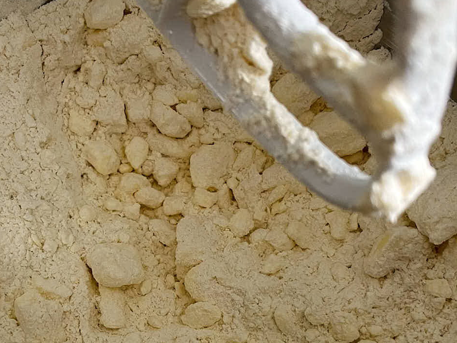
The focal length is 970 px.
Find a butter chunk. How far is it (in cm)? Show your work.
Pixel: (395, 250)
Opposite edges: (364, 270), (421, 233)
Apparent span = √((421 - 364)² + (270 - 233)²) = 68 px
Real span ≈ 2.2 cm
Depth = focal length × real span / apparent span = 970 × 2.2 / 68 = 31.4 cm
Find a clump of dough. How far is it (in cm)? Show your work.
Pixel: (114, 264)
Opposite edges: (86, 256), (144, 272)
Apparent span = √((144 - 86)² + (272 - 256)²) = 60 px
Real span ≈ 2.0 cm
Depth = focal length × real span / apparent span = 970 × 2.0 / 60 = 32.3 cm
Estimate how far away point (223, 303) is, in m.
0.328
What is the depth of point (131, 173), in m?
0.347
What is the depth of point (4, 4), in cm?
35.0
